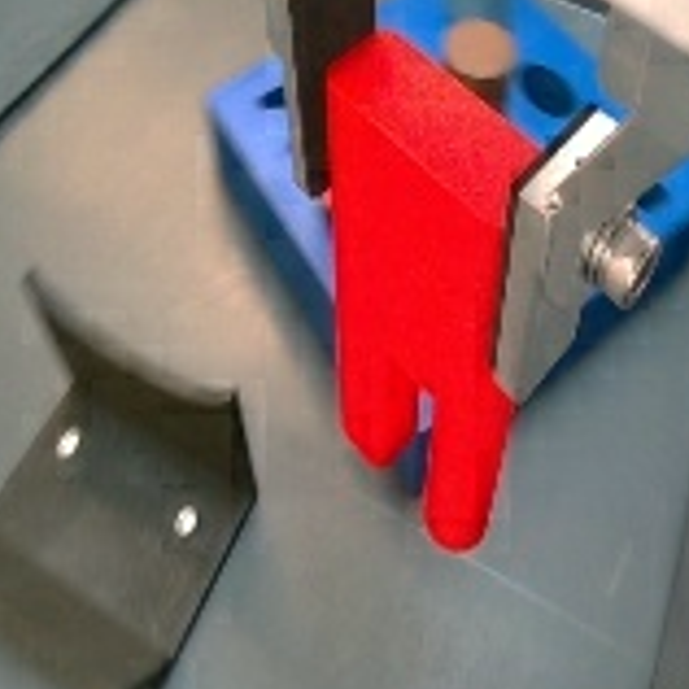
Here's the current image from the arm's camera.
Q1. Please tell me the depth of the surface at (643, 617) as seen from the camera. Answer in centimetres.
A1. 32.6 cm

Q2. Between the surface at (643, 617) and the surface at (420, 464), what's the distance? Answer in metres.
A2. 0.125 m

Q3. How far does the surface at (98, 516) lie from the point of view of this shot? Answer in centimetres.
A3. 35.5 cm

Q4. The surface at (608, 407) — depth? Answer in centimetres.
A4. 38.3 cm

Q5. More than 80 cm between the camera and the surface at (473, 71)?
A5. no

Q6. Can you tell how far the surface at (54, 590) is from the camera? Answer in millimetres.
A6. 331 mm

